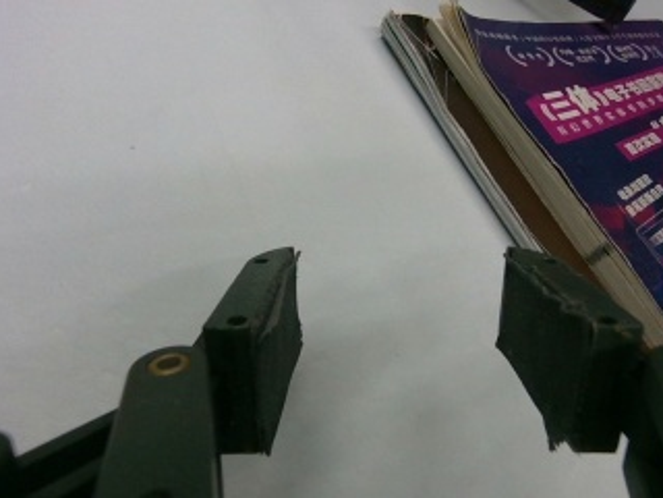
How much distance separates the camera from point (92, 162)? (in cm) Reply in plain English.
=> Relative to the camera, point (92, 162) sits at a depth of 14.3 centimeters.
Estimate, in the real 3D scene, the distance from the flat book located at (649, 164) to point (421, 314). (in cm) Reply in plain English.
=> Point (421, 314) lies at a distance from the flat book located at (649, 164) of about 12.3 centimeters.
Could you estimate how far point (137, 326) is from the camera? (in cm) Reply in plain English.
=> In this image, the depth of point (137, 326) is roughly 11.9 centimeters.
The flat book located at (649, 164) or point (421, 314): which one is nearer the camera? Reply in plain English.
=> From the camera's viewpoint, the closer of the flat book located at (649, 164) and point (421, 314) is point (421, 314).
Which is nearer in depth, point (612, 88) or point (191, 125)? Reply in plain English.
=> The nearer to the camera, of point (612, 88) and point (191, 125), is point (191, 125).
